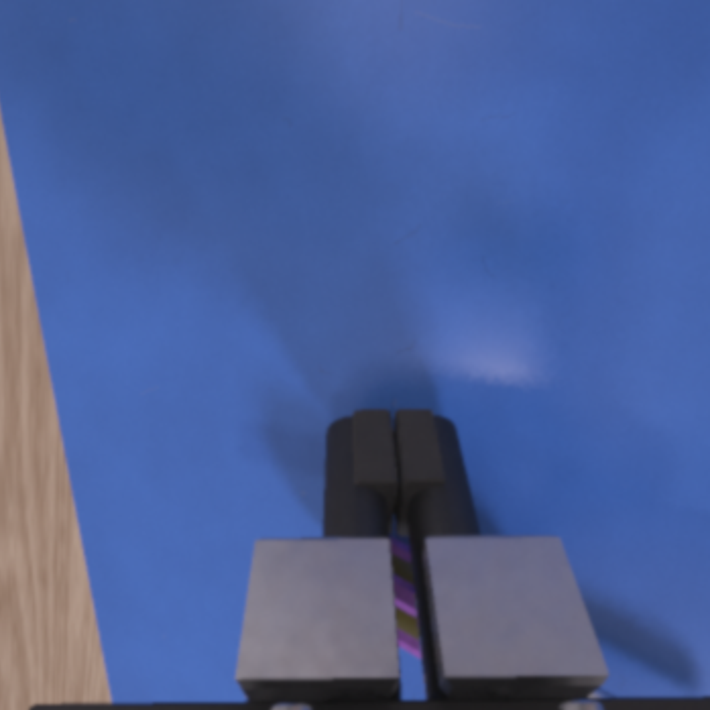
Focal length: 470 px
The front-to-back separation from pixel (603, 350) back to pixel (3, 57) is 31 millimetres.
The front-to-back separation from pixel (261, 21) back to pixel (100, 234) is 23 millimetres.
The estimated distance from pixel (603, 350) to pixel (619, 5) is 65 millimetres.
